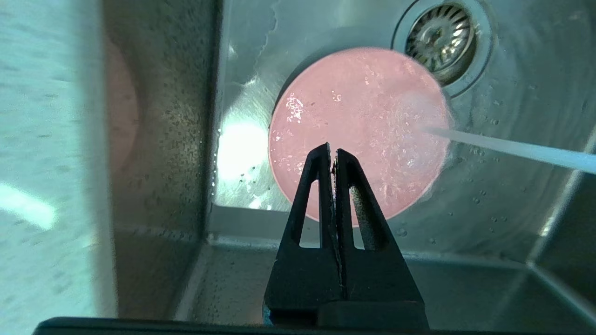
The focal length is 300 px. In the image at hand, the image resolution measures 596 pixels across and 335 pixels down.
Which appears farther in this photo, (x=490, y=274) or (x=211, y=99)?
(x=490, y=274)

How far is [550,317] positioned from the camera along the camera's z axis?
14.02 inches

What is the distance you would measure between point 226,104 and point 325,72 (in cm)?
10.7

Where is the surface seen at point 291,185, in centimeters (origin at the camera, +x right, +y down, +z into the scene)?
(-1.1, 1.7, 33.5)

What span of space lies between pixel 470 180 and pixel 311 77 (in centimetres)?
24.5

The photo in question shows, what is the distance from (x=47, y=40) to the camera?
0.340 feet

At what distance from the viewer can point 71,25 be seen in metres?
0.105

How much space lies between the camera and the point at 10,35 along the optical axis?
3.95 inches

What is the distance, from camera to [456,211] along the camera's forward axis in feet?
1.296

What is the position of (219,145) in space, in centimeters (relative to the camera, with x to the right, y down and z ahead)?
(-9.1, -2.7, 33.4)

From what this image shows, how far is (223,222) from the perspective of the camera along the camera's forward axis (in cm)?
36.7

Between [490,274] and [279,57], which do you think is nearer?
[279,57]

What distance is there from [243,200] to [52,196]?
243 millimetres

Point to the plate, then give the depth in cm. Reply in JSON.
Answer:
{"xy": [358, 125], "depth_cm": 32.9}

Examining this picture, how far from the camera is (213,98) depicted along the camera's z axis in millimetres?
311

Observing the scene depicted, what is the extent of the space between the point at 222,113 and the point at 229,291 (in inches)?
7.38

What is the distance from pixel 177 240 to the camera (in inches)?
10.38

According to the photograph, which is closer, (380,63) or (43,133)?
(43,133)
